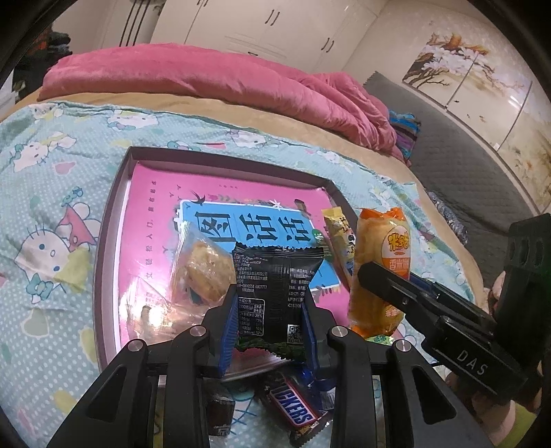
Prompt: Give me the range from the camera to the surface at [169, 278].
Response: 0.155 metres

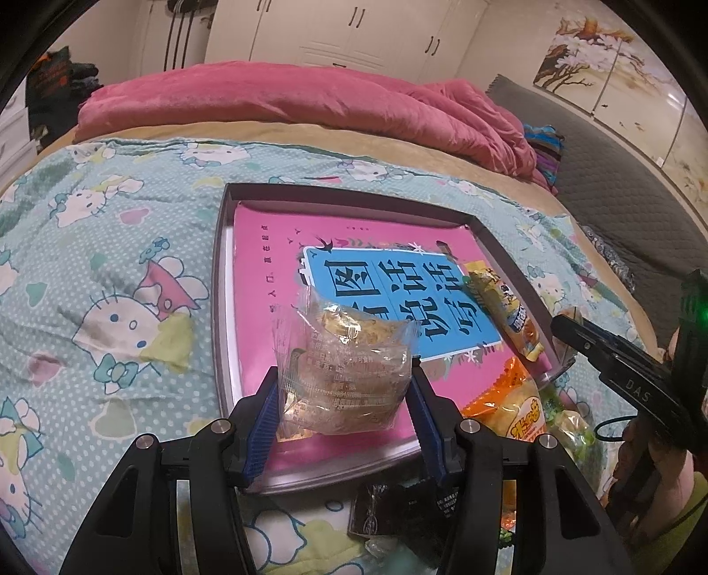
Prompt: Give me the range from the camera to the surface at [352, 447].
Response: 0.132 metres

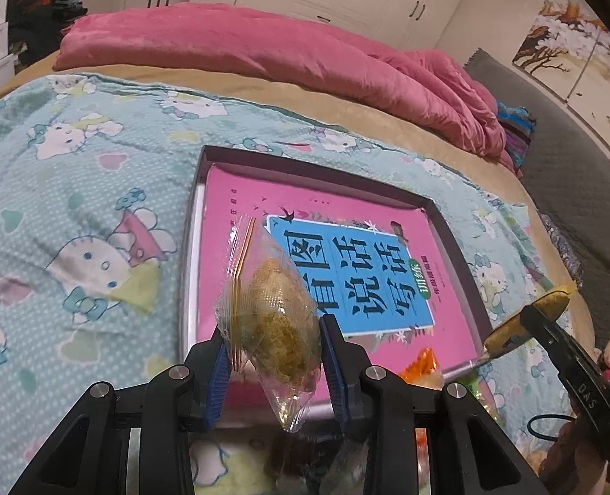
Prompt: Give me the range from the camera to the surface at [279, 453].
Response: 0.134 metres

